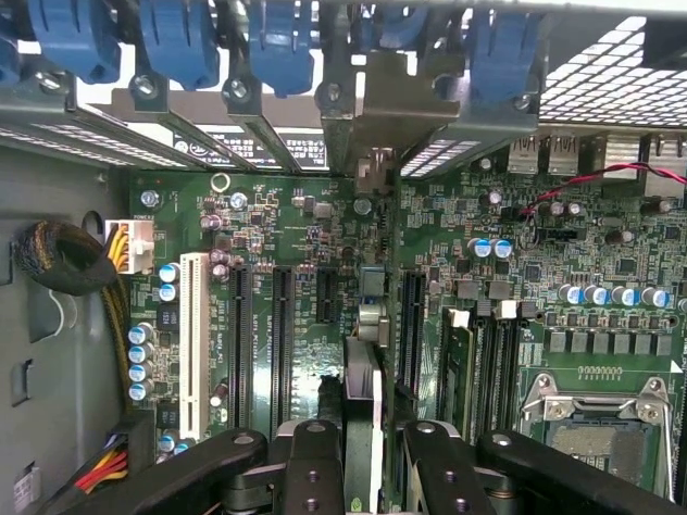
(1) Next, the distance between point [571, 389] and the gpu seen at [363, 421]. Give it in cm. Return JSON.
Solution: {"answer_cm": 13.4}
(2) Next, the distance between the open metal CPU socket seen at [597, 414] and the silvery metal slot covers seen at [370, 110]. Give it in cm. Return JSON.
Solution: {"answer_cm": 20.0}
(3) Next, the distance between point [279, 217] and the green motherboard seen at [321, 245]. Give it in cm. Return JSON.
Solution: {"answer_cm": 2.3}
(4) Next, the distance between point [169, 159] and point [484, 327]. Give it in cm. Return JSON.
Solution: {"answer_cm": 15.8}
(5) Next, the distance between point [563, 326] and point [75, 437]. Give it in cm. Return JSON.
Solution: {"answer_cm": 22.5}
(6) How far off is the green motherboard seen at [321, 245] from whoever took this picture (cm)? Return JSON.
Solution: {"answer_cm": 20.3}
